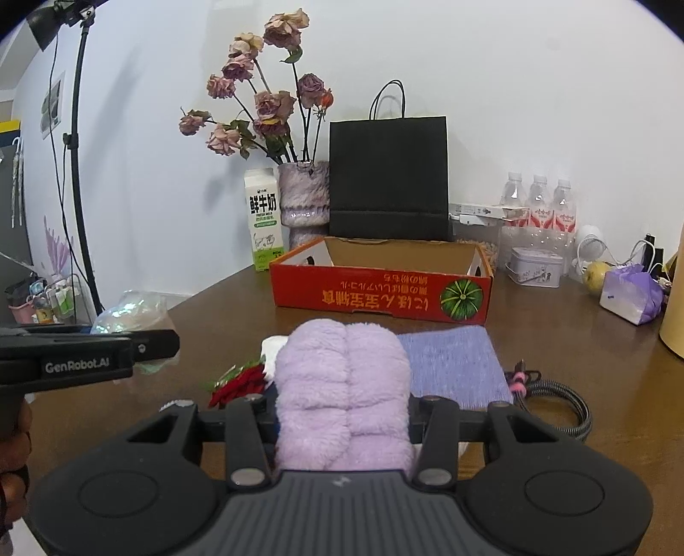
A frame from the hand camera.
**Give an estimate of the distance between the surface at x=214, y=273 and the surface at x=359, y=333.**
around 96.3 cm

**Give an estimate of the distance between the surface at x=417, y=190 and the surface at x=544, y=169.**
around 32.6 cm

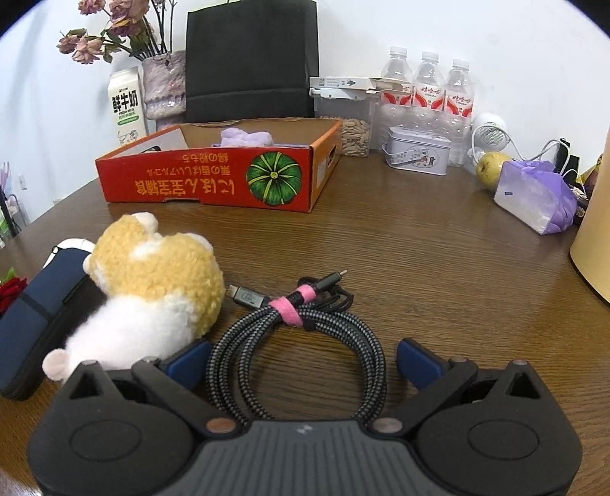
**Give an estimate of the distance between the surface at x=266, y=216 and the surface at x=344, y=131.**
around 26.7 cm

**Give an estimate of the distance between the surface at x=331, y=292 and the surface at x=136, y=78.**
around 61.8 cm

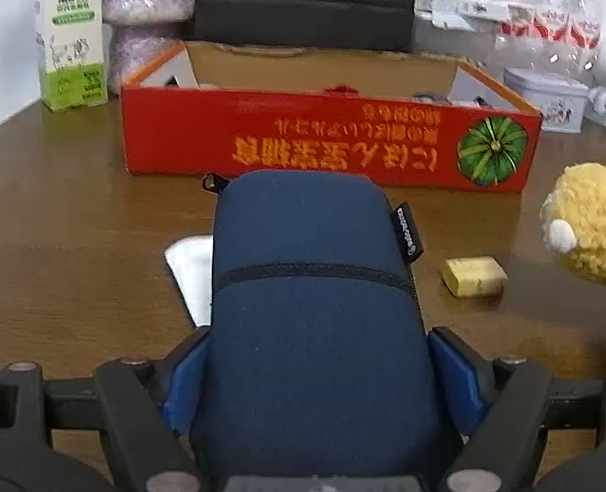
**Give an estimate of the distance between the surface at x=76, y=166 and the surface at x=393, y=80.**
around 36.1 cm

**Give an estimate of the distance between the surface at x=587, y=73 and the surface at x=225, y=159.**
around 56.9 cm

